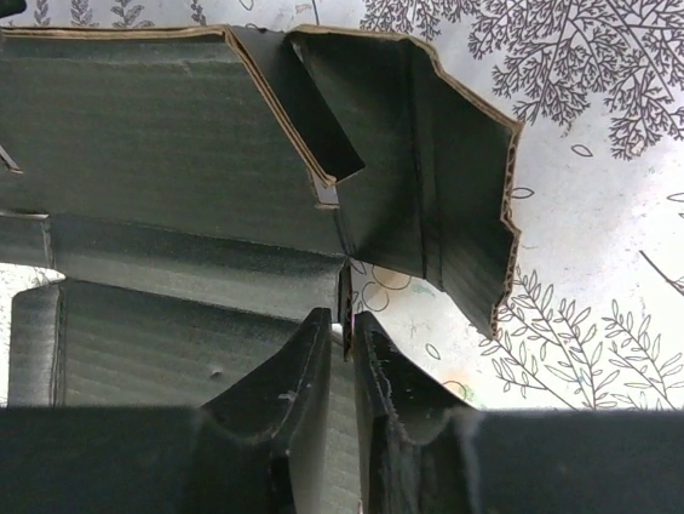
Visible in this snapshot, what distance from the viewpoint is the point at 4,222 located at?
197 millimetres

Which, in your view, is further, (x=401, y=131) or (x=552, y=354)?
(x=552, y=354)

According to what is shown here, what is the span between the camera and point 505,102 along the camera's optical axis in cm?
14.7

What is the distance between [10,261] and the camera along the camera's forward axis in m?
0.20

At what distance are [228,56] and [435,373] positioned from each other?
4.41 inches

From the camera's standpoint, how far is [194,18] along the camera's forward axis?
0.17 metres

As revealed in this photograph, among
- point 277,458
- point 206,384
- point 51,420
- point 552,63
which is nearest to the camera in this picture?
point 51,420

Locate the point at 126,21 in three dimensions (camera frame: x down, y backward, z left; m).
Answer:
(-0.083, -0.183, 0.076)

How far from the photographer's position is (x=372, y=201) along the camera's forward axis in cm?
13.9

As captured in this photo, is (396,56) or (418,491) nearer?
(418,491)

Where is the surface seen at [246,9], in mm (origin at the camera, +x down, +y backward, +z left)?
(-79, -167, 31)

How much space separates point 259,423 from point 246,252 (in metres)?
0.10

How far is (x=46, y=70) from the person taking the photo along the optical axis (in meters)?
0.13

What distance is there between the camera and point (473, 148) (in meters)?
0.11

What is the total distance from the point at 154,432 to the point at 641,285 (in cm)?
14.5

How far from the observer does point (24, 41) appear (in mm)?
120

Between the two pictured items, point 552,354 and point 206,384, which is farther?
point 206,384

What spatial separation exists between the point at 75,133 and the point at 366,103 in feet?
0.28

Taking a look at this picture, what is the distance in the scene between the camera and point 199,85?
4.68 inches

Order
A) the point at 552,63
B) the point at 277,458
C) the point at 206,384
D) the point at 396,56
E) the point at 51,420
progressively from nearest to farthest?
the point at 51,420
the point at 277,458
the point at 396,56
the point at 552,63
the point at 206,384

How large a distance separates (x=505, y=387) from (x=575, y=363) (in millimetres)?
22

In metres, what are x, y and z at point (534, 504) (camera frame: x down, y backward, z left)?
(0.014, -0.030, -0.011)

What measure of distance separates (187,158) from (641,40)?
0.404ft
